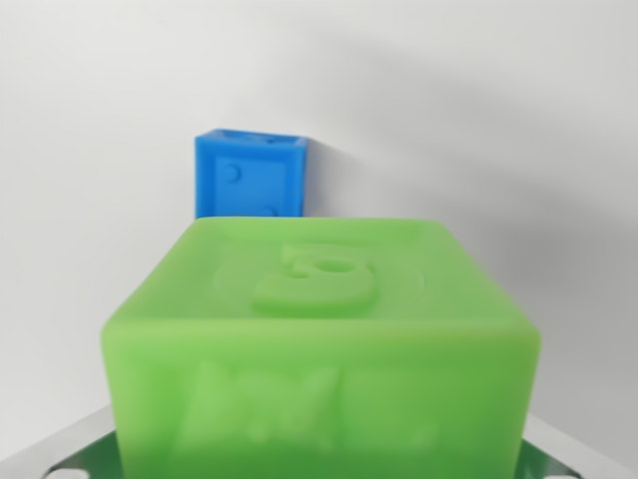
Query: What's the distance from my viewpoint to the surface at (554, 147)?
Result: 11.6 in
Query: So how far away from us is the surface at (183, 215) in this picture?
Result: 12.1 in
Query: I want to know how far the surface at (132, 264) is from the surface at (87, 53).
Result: 4.9 in
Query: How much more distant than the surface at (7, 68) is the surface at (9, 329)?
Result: 1.8 in
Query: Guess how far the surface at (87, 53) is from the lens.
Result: 11.1 in
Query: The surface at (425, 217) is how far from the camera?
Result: 12.1 in
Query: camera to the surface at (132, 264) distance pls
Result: 12.4 in
